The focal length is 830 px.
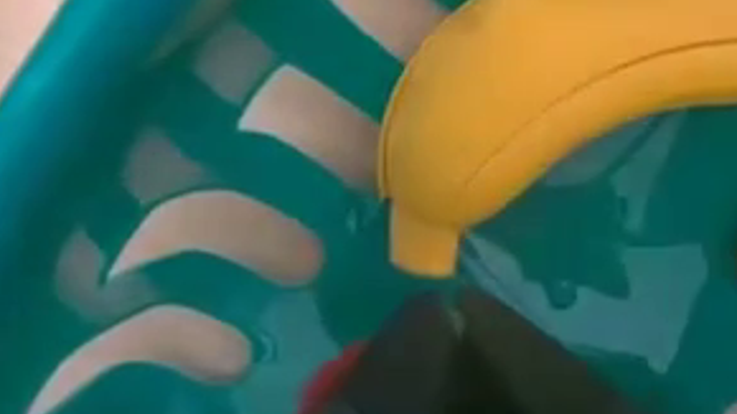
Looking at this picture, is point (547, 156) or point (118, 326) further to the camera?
point (118, 326)

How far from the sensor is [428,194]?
0.150 metres

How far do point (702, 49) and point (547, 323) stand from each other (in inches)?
2.49

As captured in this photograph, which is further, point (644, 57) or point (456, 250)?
point (456, 250)

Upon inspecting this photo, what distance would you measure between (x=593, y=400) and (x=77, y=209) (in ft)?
0.402

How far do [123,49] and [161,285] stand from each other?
10.4cm

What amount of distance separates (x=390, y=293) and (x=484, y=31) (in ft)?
0.192

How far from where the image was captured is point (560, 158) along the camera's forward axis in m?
0.160

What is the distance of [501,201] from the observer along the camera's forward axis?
151mm

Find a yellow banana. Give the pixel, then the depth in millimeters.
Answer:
(639, 44), 139 millimeters

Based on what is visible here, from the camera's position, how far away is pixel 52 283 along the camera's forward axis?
17.0 centimetres

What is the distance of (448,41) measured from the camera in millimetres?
143

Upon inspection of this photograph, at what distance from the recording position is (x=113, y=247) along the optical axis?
17.2 cm

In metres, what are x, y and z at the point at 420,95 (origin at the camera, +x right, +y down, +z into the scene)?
(0.009, -0.020, 0.145)

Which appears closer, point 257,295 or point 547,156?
point 547,156

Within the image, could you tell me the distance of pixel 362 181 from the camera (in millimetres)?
170

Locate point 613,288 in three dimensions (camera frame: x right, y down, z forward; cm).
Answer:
(5.0, 1.7, 16.9)

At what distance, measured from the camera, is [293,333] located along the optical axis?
0.174 metres
